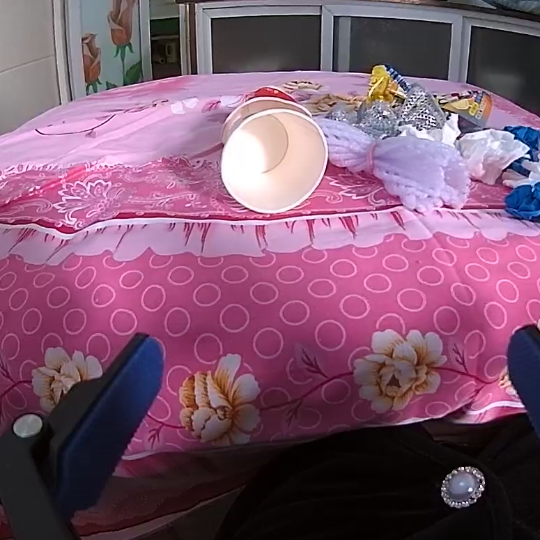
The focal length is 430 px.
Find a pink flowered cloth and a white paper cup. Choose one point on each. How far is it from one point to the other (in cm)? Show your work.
Pink flowered cloth: pixel (93, 226), depth ~ 26.4 cm
White paper cup: pixel (274, 151), depth ~ 29.5 cm
Offset in the image plane ~ 13.7 cm
Depth offset = 29.5 - 26.4 = 3.1 cm
Straight-line distance = sqrt(offset in the image plane**2 + depth offset**2) = sqrt(13.7**2 + 3.1**2) = 14.0 cm
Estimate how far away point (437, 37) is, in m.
1.383
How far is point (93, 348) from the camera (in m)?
0.182
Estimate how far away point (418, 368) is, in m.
0.200
